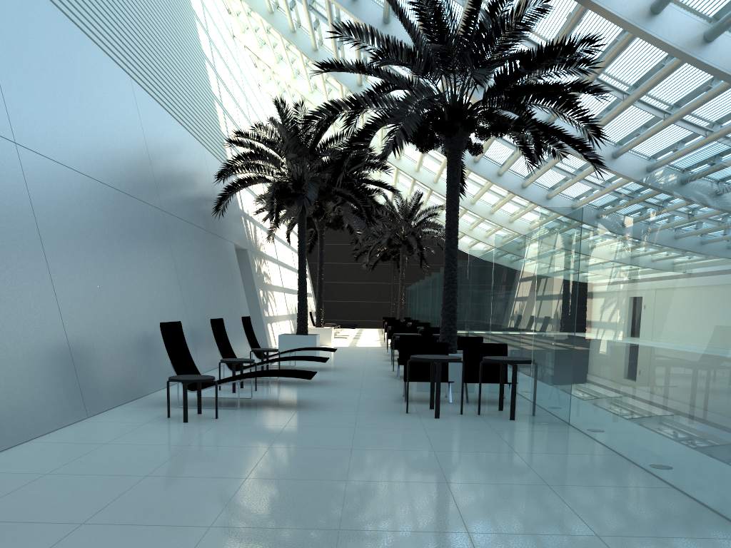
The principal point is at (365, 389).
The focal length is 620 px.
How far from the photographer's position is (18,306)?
659 cm

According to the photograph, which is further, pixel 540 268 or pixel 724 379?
pixel 540 268

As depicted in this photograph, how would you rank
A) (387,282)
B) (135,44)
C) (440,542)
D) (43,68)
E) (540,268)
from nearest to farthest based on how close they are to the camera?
(440,542), (540,268), (43,68), (135,44), (387,282)

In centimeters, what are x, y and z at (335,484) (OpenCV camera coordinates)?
(-24, 76, 496)

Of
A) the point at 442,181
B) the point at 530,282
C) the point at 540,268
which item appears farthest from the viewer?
the point at 442,181

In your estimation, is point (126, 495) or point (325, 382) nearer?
point (126, 495)

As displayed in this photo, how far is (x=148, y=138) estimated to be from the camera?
1221 centimetres

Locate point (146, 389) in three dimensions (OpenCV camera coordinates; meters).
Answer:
(-3.37, 0.00, 9.59)

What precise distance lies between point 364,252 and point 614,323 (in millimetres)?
32571

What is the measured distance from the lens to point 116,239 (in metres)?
9.57

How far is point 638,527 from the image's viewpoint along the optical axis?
13.5ft

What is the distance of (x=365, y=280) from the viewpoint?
134 feet

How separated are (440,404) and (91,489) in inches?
217

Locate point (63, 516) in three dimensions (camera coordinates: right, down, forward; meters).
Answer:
(-1.99, 0.84, 4.10)

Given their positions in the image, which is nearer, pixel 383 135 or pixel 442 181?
pixel 383 135

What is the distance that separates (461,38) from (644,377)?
6171mm

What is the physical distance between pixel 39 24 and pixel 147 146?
11.9ft

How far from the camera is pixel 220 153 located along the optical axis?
753 inches

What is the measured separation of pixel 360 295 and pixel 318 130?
25.0 m

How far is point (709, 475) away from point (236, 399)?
6.50m

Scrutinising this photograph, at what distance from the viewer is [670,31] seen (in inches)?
387

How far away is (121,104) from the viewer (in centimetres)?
1105

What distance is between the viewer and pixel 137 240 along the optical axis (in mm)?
10471
